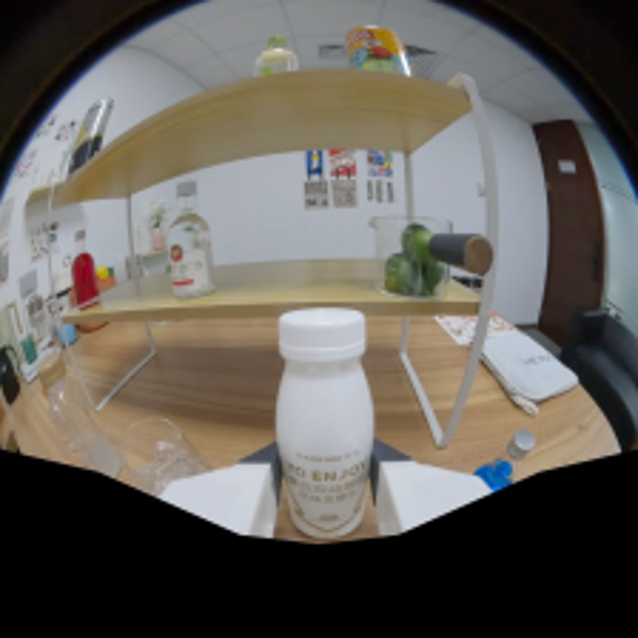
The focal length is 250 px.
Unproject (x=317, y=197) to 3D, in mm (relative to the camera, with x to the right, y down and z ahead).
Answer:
(-12, -958, 1778)

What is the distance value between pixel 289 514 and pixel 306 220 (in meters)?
1.939

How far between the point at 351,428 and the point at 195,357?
0.401 meters

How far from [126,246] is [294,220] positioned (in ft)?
4.148

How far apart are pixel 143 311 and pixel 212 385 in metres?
0.195

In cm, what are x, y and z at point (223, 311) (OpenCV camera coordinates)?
(-6.7, -0.6, 16.7)

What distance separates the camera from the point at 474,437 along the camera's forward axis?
0.217 metres

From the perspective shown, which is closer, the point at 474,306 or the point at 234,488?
the point at 234,488

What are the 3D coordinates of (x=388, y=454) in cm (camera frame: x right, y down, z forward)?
(3.2, 6.2, 10.0)

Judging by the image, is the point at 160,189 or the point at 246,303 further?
the point at 160,189

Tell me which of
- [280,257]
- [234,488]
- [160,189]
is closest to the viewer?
[234,488]

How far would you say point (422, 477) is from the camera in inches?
2.92

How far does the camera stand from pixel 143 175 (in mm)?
230

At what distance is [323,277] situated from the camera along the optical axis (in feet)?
0.758

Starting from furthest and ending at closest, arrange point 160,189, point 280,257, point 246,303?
point 280,257, point 160,189, point 246,303

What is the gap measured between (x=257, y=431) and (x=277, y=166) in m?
1.986

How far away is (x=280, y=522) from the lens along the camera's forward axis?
151 mm

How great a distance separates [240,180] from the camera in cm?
173.1

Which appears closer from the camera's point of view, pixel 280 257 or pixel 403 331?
pixel 403 331

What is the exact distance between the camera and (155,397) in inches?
11.81

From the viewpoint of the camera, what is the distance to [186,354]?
1.394ft

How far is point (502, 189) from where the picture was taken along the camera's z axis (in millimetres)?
1586

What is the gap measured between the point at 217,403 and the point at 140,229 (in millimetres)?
1433
